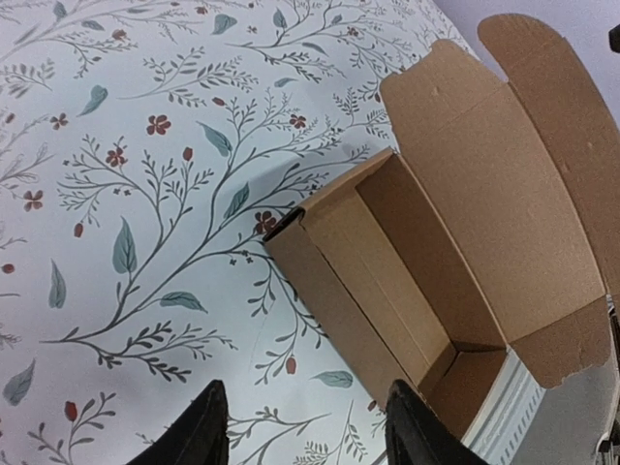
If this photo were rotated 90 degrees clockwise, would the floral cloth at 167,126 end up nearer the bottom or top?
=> Top.
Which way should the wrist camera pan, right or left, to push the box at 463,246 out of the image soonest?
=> Left.
